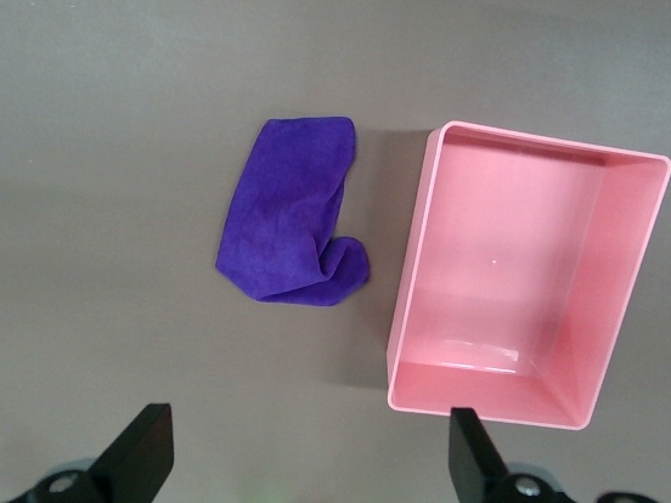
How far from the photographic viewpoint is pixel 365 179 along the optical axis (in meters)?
0.564

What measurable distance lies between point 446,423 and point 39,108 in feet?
2.128

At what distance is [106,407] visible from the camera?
0.646 m

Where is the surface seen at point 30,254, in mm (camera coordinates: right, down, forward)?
(-376, 4, 586)

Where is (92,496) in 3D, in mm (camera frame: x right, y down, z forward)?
(-54, 54, 106)

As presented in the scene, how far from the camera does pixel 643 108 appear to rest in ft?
1.776

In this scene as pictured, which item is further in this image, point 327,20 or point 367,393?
point 367,393

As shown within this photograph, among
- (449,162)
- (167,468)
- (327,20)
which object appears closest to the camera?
(167,468)

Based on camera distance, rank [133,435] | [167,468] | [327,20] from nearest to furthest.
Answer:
[133,435], [167,468], [327,20]

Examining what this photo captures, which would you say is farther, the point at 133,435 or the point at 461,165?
the point at 461,165

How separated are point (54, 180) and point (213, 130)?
0.201 m

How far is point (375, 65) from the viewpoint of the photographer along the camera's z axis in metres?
0.529

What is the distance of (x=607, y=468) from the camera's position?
2.224ft

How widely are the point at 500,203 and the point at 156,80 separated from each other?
0.427 metres

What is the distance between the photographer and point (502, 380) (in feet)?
2.004

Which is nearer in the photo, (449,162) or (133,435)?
(133,435)

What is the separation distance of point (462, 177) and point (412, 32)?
17.5 cm

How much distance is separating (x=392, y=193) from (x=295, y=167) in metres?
0.119

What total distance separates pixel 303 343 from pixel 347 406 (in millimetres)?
112

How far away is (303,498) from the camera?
0.690 meters

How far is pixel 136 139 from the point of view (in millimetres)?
550

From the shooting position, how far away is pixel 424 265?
589 mm

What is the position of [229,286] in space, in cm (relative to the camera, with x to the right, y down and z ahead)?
(-13.4, 4.4, 60.1)
